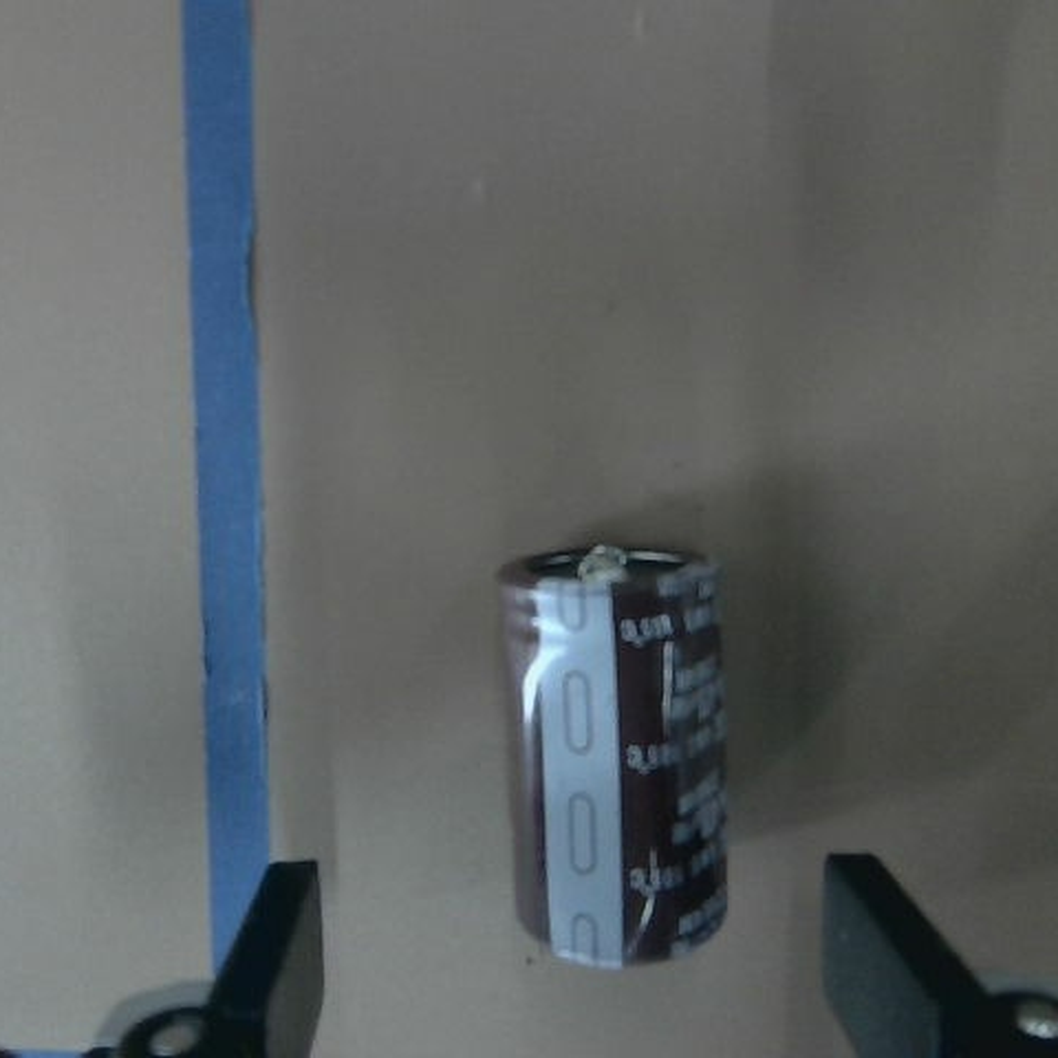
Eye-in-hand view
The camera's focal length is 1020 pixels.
Width of the capacitor seen at <627, 763> please.
Answer:
0.029 m
Measure longest side of the capacitor seen at <627, 763>.
Answer:
0.056 m
